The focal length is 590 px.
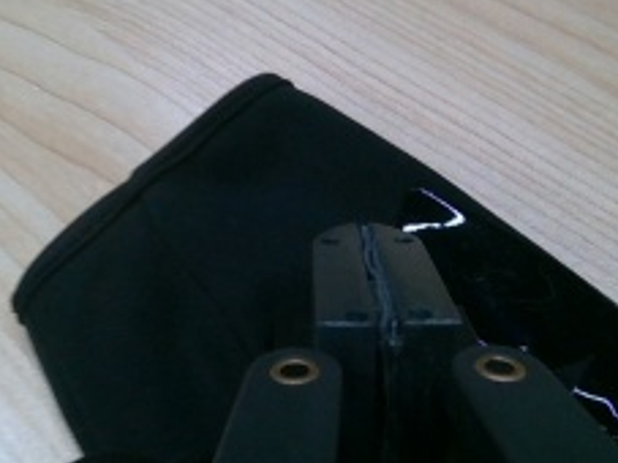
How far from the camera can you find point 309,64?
17.0 centimetres

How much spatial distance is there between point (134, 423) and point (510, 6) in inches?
6.05

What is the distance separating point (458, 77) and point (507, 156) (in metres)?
0.029

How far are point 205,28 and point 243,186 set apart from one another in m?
0.070

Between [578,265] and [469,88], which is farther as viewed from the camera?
[469,88]

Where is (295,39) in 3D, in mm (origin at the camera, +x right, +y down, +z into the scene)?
(-4, -57, 175)

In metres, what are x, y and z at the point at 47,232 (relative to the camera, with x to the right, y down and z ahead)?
(-0.066, 0.000, 0.149)

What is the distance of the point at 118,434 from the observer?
0.101 metres

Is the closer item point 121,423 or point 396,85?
point 121,423

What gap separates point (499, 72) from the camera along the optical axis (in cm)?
16.4

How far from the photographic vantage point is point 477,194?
147mm

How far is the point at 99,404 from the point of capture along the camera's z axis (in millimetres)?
105

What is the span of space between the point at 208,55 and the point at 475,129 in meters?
0.079

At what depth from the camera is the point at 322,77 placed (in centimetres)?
16.7

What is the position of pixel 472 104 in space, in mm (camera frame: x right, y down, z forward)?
(44, -34, 160)

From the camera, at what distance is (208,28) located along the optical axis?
179 mm

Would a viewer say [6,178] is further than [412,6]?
No

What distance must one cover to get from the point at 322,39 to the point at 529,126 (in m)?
0.064

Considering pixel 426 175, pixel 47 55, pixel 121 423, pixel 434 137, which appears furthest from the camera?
pixel 47 55

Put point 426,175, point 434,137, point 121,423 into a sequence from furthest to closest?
1. point 434,137
2. point 426,175
3. point 121,423

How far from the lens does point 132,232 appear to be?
0.129 m

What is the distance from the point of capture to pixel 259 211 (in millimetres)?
130
